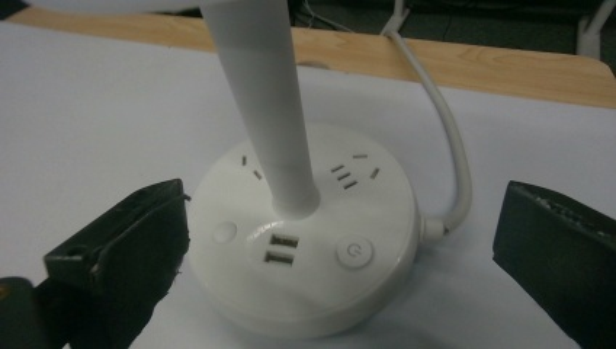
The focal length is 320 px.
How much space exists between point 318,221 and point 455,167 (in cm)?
10.4

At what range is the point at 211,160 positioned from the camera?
0.753 ft

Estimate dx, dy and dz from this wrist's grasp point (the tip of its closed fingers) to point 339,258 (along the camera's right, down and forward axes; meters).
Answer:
(0.005, 0.031, 0.028)

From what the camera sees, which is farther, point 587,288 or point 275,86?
point 275,86

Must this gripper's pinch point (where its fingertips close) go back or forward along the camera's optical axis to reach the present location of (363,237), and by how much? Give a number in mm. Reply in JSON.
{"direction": "forward", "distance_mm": 32}

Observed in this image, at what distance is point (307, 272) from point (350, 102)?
15.5cm

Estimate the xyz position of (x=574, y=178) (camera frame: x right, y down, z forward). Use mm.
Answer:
(159, 2, 187)

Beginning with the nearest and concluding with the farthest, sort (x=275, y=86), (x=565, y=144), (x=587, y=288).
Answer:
(x=587, y=288) < (x=275, y=86) < (x=565, y=144)

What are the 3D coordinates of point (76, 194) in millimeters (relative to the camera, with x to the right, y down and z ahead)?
(-165, 14, 224)

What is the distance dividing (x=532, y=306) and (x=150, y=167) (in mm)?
246

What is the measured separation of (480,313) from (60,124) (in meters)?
0.346

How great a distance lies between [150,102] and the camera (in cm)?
28.3

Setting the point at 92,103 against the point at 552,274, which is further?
the point at 92,103

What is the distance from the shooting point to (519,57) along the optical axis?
11.74 inches

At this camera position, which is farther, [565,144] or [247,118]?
[565,144]

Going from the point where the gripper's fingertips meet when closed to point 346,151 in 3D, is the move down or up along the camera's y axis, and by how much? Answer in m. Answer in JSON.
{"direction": "up", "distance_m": 0.019}

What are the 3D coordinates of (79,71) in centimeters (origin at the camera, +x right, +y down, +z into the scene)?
(-24.2, -10.8, 33.2)

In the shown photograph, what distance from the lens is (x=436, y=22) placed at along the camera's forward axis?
1555 millimetres

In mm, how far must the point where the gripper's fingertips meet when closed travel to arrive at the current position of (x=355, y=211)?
46

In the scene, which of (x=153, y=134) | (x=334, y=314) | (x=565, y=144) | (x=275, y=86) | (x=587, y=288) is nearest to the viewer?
(x=587, y=288)

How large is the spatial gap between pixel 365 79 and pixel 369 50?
82 mm

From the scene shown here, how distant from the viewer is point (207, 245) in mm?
154

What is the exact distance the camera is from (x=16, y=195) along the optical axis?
23.0 centimetres

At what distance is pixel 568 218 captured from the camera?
0.220ft

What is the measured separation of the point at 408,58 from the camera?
0.903ft

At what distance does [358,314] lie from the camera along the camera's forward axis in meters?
0.132

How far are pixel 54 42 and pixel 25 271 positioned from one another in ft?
1.057
